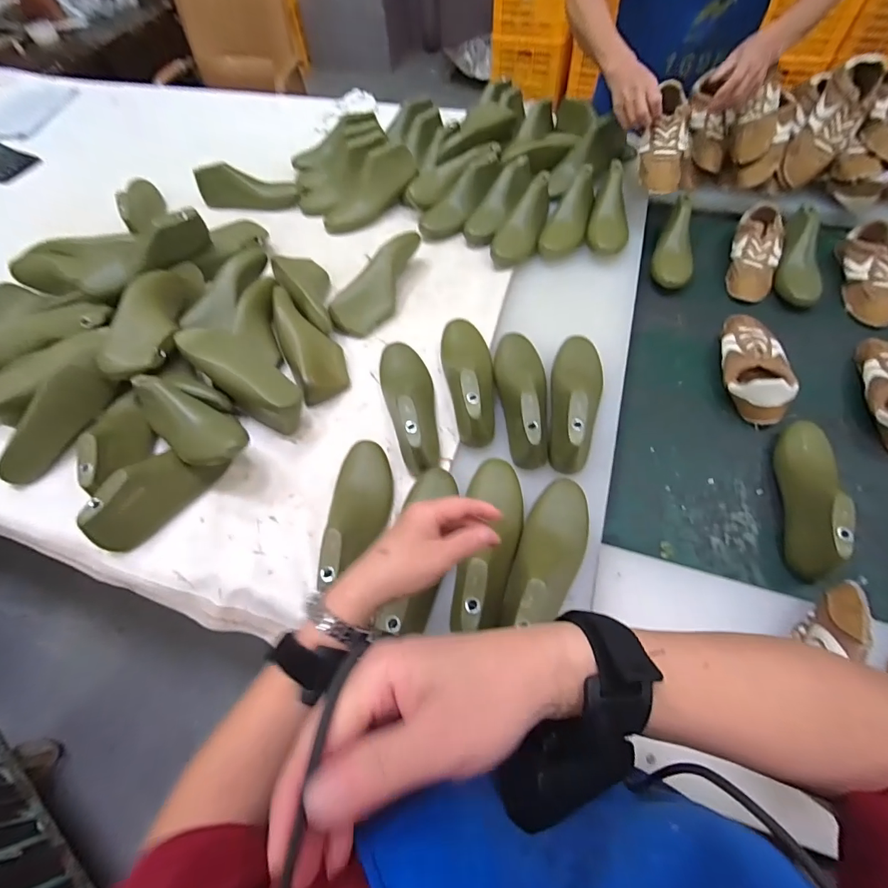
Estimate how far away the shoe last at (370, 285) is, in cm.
81.7
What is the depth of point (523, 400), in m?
0.628
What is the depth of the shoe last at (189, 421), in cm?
63.8
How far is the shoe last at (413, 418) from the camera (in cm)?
66.9
